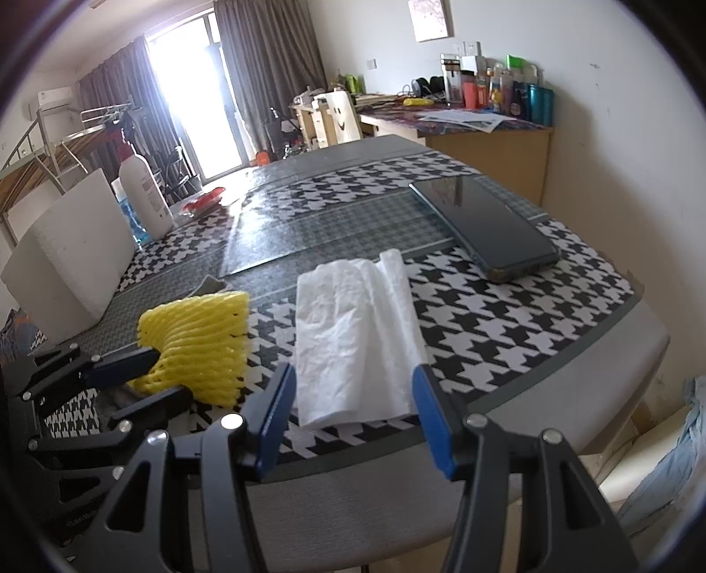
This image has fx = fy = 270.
Q: Pixel (210, 110) is how far from the camera? [cm] Reply in plain English.
A: The distance between the camera and pixel (210, 110) comes out to 261.6 cm.
Q: How far is the white crumpled tissue at pixel (358, 340) located from the white bottle at pixel (144, 194)? [cm] Reply in plain English.
A: Taking depth into account, the white crumpled tissue at pixel (358, 340) and the white bottle at pixel (144, 194) are 39.4 cm apart.
Q: depth from camera for the dark phone-like slab at pixel (486, 225)
[cm] Reply in plain English.
A: The distance from the camera to the dark phone-like slab at pixel (486, 225) is 19.9 cm.
Q: Check which of pixel (312, 238) and the white crumpled tissue at pixel (358, 340) is farther from the camera. Reply in plain English.
A: When pixel (312, 238) and the white crumpled tissue at pixel (358, 340) are compared by camera distance, the farther is pixel (312, 238).
Q: How far is the houndstooth table at pixel (530, 318) from me, looking through this camera? [cm] Reply in plain English.
A: The distance from the camera to the houndstooth table at pixel (530, 318) is 14.8 cm.
Q: How far from the camera would you say pixel (243, 345) is? [cm] Reply in plain English.
A: The depth of pixel (243, 345) is 15.3 cm.
Q: At what distance from the camera does the white bottle at pixel (144, 194) appear? [cm] Reply in plain English.
A: Looking through the camera, the white bottle at pixel (144, 194) is about 29.2 cm away.
